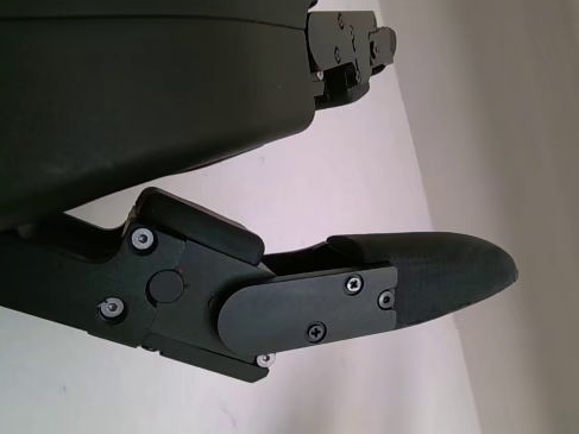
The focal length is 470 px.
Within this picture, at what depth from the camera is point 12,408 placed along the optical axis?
0.099 meters

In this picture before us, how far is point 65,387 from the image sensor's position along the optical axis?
110 millimetres

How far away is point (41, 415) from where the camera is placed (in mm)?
104

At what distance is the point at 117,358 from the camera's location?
122 millimetres

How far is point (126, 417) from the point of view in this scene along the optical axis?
120mm

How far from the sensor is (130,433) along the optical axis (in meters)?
0.121

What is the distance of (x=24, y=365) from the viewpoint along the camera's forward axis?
0.103m

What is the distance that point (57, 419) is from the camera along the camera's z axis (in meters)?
0.106
